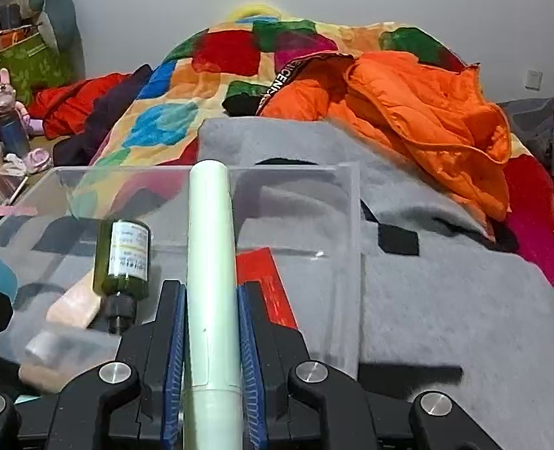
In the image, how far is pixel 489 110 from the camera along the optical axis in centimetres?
50.4

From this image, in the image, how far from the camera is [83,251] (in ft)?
1.112

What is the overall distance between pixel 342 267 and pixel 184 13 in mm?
1682

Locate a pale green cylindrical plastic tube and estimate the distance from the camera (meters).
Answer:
(212, 304), 0.111 meters

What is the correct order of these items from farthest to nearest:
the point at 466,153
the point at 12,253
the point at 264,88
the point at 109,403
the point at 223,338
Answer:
the point at 264,88 → the point at 466,153 → the point at 12,253 → the point at 223,338 → the point at 109,403

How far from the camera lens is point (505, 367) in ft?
0.720

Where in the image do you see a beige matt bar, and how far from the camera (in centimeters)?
(76,308), 26.4 centimeters

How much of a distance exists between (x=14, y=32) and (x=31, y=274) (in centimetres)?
169.6

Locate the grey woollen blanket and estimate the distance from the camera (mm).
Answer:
(464, 324), 247 mm

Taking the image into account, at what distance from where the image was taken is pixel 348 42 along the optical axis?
0.868 m

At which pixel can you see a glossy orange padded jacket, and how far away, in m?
[418, 107], 0.487 m

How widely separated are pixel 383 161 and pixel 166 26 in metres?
1.558

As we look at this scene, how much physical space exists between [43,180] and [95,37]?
1779 millimetres

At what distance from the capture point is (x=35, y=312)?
27.8cm

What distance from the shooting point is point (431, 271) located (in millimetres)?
286

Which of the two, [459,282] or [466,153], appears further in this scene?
[466,153]

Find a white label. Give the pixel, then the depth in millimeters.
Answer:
(122, 265), 256 millimeters

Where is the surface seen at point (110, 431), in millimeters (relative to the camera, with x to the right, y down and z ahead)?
(-29, 40, 65)

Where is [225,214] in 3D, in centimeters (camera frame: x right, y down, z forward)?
(-1.7, -0.4, 13.6)

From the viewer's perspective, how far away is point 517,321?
251 mm

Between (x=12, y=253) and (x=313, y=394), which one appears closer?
(x=313, y=394)

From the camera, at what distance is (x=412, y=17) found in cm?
150.5
